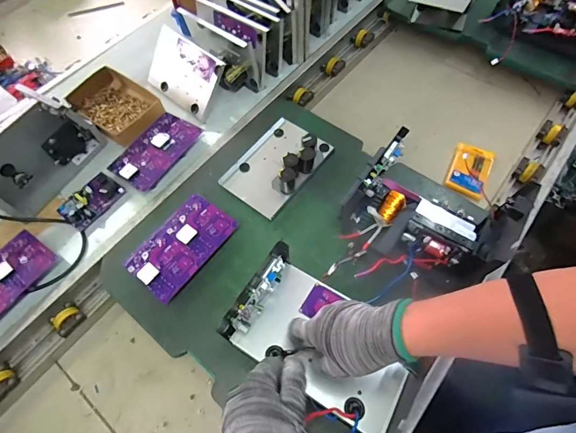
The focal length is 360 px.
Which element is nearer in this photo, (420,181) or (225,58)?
(420,181)

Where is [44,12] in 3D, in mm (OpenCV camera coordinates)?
(-887, -745, 1284)

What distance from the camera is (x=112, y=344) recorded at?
0.73 meters

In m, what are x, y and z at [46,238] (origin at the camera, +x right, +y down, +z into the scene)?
(-0.499, 0.046, 0.738)

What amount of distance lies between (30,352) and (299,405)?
0.60m

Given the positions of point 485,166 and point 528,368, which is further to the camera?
point 485,166

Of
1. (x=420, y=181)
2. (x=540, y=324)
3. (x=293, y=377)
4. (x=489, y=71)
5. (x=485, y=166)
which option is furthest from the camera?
(x=489, y=71)

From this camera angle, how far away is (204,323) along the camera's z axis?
65.1cm

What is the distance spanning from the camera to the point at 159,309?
2.125ft

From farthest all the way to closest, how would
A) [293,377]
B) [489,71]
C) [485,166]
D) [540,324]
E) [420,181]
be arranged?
[489,71] → [485,166] → [420,181] → [293,377] → [540,324]

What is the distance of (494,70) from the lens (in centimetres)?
99.9

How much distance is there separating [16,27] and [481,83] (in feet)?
5.02

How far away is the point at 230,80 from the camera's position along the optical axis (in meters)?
0.88

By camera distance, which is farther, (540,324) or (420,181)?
(420,181)

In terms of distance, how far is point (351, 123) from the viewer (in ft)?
3.22

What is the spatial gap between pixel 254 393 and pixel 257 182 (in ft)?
1.58

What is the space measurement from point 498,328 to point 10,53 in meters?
1.53

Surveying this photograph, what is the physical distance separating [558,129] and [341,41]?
600 mm

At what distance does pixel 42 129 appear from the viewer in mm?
776

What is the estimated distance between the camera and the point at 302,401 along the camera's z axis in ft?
1.25

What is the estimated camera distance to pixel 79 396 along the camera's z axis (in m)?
0.68

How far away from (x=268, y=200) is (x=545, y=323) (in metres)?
0.54

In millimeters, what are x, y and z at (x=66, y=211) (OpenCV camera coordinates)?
(-470, -11, 757)
